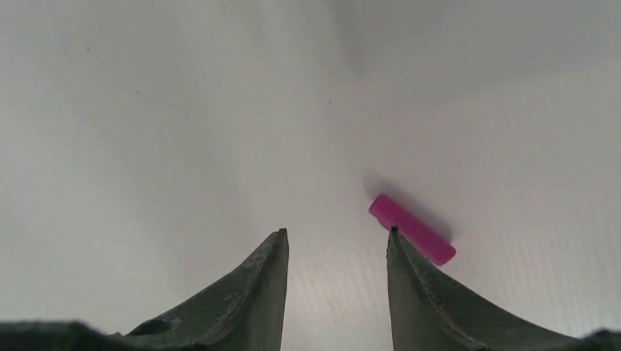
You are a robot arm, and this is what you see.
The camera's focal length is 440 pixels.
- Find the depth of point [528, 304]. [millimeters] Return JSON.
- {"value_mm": 193}
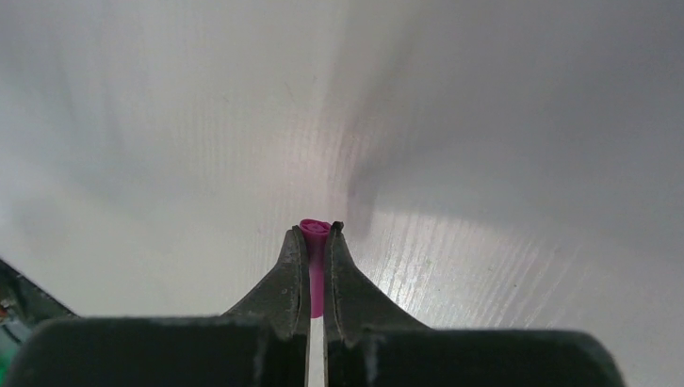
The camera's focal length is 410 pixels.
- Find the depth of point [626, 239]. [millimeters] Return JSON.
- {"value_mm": 120}
